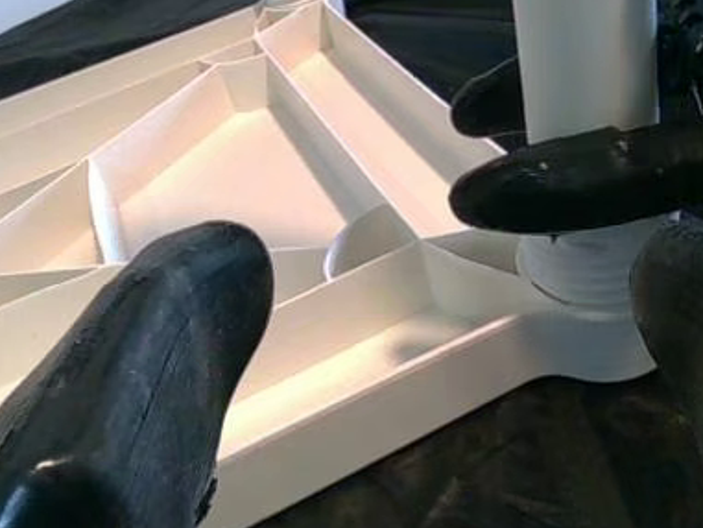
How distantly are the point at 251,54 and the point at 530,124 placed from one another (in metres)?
0.233

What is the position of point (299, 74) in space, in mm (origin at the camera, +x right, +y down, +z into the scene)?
(-28, -105, 412)

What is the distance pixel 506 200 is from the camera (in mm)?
195

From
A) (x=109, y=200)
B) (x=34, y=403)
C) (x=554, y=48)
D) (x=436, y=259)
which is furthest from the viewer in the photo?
(x=109, y=200)

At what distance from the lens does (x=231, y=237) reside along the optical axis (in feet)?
0.313

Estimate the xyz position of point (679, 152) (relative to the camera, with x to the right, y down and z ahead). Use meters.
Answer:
(0.080, -0.027, 0.178)

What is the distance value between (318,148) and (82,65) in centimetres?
25.4

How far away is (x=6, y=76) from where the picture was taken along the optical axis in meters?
0.517

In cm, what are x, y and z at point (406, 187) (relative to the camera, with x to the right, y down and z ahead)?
(2.4, -3.3, 31.8)

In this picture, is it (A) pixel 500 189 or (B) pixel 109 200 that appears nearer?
(A) pixel 500 189

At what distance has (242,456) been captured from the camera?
20.4 cm

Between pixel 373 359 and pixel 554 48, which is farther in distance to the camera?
pixel 373 359

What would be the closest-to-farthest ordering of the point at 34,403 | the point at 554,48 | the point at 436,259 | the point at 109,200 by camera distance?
the point at 34,403, the point at 554,48, the point at 436,259, the point at 109,200

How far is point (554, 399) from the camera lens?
0.233 metres

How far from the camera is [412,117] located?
33.3cm

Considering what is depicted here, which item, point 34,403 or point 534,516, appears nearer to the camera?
point 34,403

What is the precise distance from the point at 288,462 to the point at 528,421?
0.073 meters

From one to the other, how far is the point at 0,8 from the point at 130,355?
25.07 inches

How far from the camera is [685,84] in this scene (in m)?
0.188

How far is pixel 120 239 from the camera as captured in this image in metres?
0.323

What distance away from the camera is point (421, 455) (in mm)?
232

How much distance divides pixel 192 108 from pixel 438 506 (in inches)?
9.50

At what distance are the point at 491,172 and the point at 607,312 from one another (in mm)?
56
